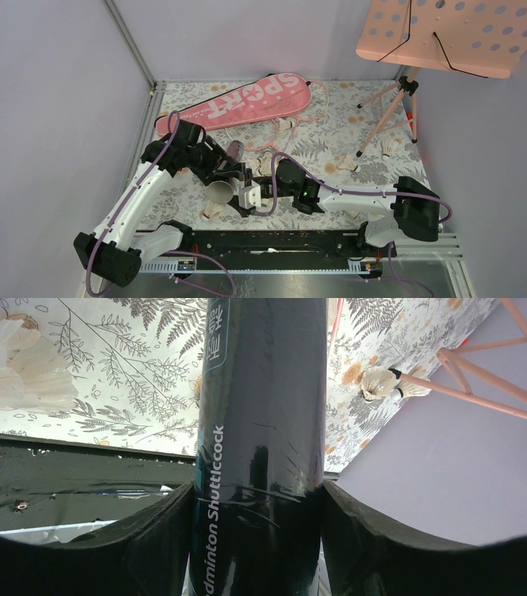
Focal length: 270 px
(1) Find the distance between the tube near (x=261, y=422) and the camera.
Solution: 10.9 cm
